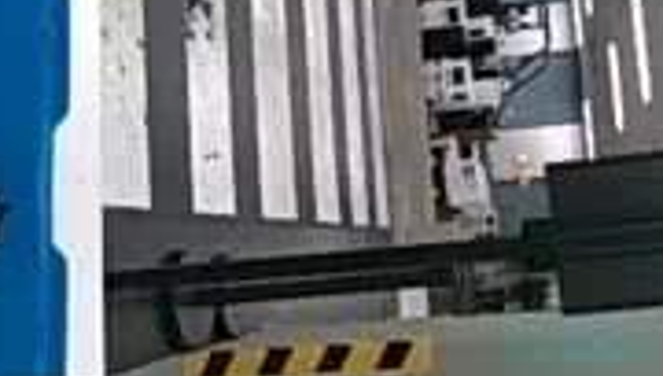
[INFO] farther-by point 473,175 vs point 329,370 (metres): 5.85
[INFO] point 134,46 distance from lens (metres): 2.48
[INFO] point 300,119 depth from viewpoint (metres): 4.27
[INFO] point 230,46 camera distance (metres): 3.30
